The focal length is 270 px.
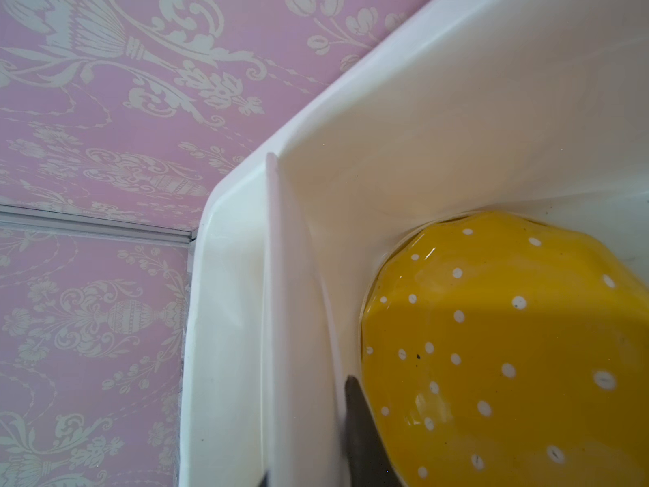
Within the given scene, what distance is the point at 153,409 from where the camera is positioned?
719mm

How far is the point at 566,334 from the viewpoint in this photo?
0.155 m

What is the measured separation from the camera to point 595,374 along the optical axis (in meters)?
0.145

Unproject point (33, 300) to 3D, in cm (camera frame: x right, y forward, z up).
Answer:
(-63.2, 60.5, -11.6)

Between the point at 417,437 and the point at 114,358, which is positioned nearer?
the point at 417,437

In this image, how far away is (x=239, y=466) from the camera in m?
0.180

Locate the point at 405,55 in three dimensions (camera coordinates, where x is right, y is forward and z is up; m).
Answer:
(0.022, 0.072, 0.047)

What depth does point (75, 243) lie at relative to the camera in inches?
26.19

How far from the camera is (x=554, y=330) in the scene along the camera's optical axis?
0.160 meters

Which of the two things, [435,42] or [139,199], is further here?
[139,199]

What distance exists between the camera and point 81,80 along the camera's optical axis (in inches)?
10.90

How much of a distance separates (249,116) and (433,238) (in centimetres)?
25.8

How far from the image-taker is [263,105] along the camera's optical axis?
0.320m

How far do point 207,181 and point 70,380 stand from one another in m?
0.543

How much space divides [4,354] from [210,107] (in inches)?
26.54

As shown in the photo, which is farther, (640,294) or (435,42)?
(640,294)

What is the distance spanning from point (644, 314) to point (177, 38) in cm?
36.5

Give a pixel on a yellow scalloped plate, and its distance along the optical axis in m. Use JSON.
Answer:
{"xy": [526, 358], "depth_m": 0.168}
